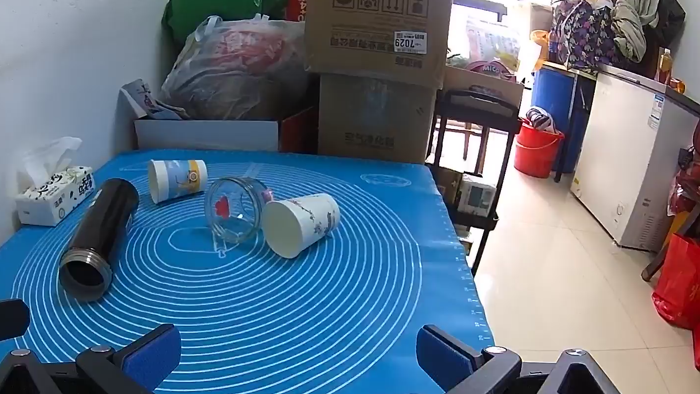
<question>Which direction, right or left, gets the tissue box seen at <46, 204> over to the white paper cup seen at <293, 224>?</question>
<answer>right</answer>
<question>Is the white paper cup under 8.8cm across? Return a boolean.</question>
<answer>true</answer>
